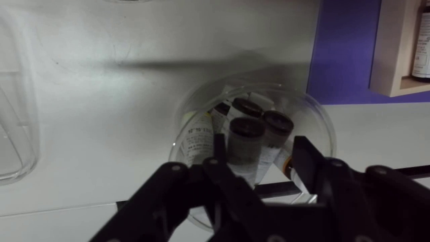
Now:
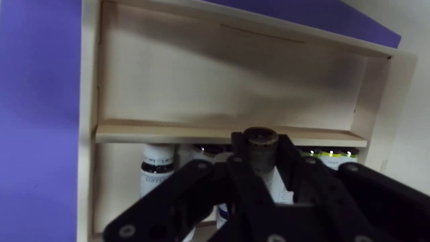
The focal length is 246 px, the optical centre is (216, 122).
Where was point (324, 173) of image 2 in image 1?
on the gripper
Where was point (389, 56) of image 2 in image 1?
out of view
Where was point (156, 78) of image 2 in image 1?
out of view
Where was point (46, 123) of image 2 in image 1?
out of view
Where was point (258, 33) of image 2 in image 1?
out of view
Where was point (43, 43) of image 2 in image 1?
out of view
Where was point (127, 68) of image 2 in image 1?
out of view
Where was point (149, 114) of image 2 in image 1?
out of view
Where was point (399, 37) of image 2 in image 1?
out of view
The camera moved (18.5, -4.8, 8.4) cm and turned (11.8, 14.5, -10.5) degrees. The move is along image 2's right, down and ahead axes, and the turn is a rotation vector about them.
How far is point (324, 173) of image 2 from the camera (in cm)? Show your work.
In image 1: it moves with the camera, so can't triangulate
Depth by eye: about 11.2 cm
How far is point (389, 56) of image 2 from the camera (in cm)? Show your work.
In image 1: out of view, so can't triangulate
Depth by eye: about 23.1 cm
